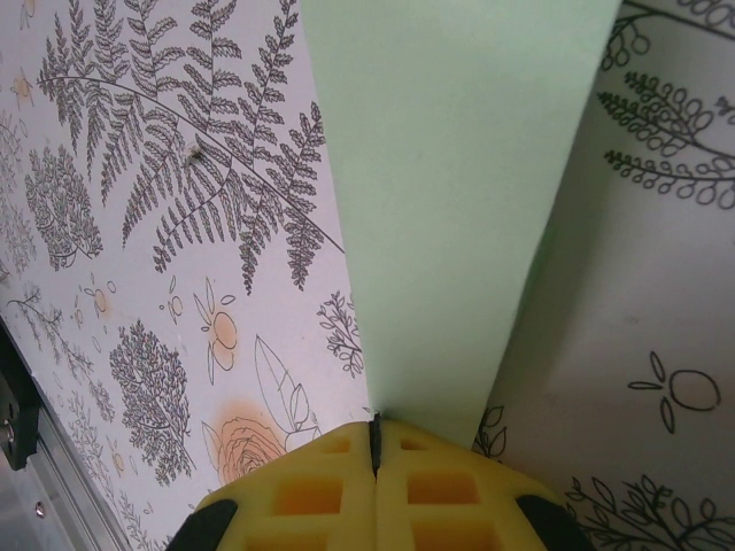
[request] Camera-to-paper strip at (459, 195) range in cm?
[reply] ~7.1 centimeters
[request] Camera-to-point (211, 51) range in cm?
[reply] ~10.8 centimeters
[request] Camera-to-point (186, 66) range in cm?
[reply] ~11.5 centimeters
